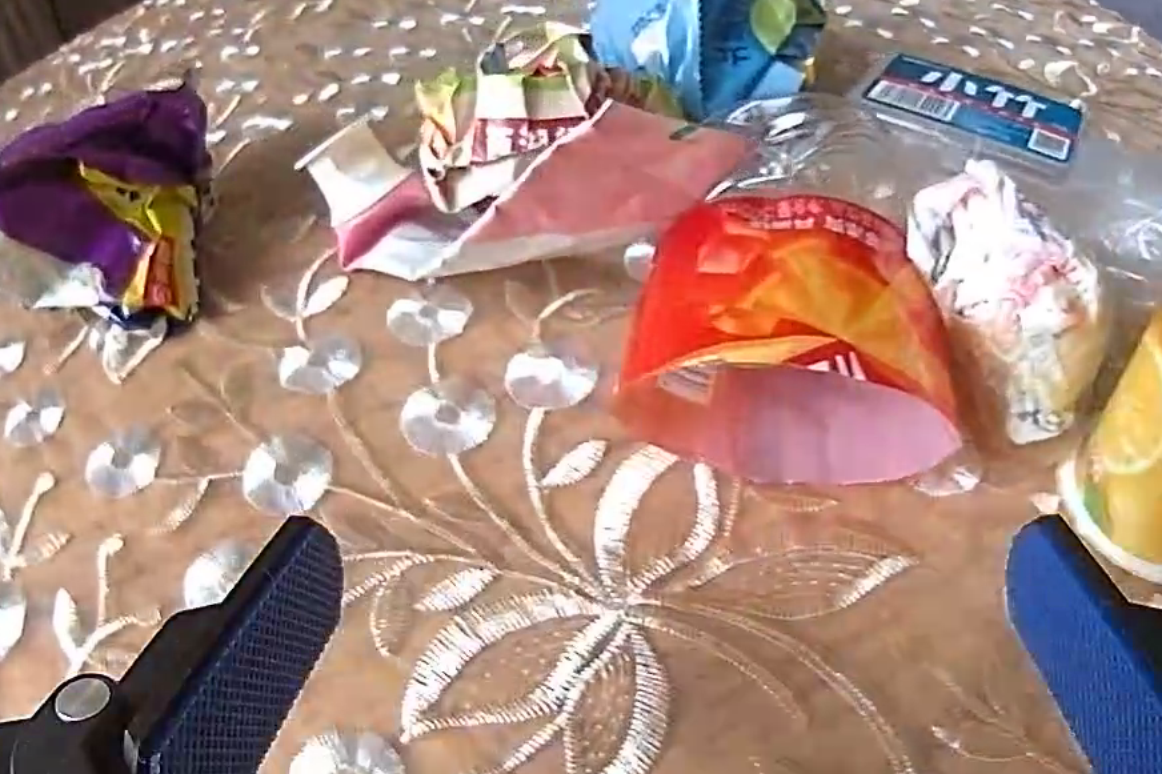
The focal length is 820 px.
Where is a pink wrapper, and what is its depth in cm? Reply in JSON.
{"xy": [559, 195], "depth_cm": 20.9}
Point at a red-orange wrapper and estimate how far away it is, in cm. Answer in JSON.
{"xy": [778, 347], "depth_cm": 15.8}
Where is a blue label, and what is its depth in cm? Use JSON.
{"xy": [977, 108], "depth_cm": 26.0}
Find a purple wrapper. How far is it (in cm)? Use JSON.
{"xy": [104, 205], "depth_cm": 21.2}
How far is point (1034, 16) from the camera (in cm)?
41.4
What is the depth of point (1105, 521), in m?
0.165
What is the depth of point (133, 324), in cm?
21.5
